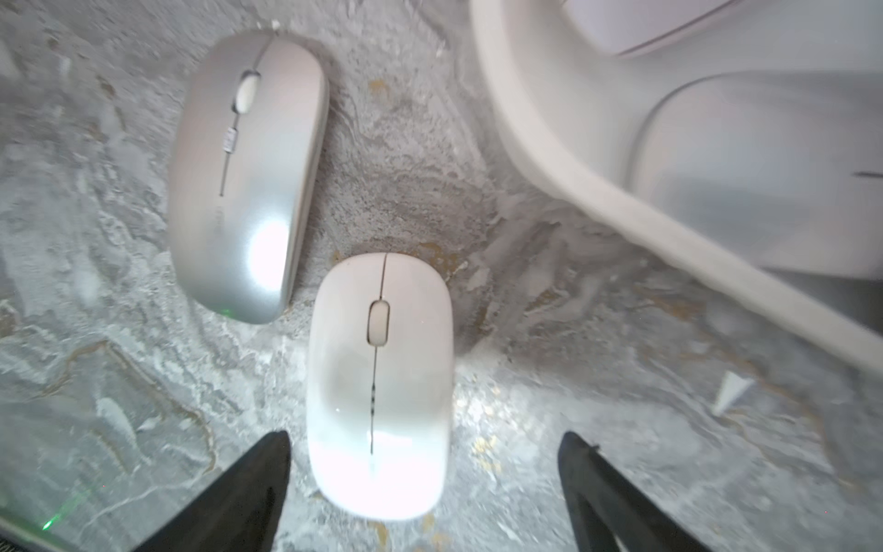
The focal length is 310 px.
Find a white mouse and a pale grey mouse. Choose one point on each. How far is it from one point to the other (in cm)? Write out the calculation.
White mouse: at (381, 332), depth ≈ 11.2 cm
Pale grey mouse: at (255, 106), depth ≈ 11.2 cm
Gap across the image ≈ 8.9 cm
Depth gap = 11.2 - 11.2 = 0.0 cm
Straight-line distance = sqrt(gap across the image^2 + depth gap^2) = sqrt(8.9^2 + 0.0^2) = 8.9 cm
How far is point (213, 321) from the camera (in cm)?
15.2
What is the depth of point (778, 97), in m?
0.113
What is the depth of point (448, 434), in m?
0.118
